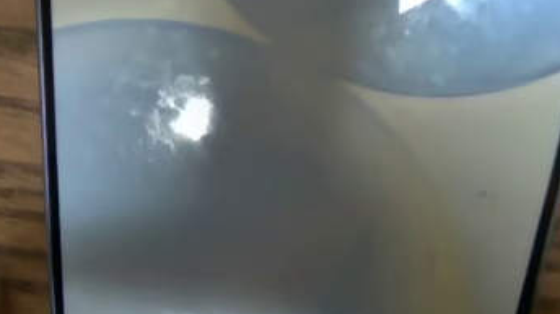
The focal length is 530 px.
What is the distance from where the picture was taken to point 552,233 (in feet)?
0.288

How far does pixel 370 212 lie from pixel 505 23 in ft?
0.108

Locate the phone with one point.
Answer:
[298, 183]

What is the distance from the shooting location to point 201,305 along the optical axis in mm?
86

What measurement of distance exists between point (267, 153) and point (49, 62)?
34 mm

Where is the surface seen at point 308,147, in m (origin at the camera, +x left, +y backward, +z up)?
(-0.004, -0.079, 0.001)

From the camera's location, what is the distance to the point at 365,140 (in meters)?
0.079

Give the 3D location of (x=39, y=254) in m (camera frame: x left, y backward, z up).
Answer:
(0.041, -0.088, -0.017)

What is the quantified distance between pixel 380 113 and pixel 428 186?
14mm

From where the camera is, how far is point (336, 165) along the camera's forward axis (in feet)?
0.263

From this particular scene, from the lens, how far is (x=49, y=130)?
0.080 m

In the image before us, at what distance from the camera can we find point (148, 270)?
0.276 ft

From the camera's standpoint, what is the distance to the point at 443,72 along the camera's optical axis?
77mm

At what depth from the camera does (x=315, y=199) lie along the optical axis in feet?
0.267

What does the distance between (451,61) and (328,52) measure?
18 millimetres
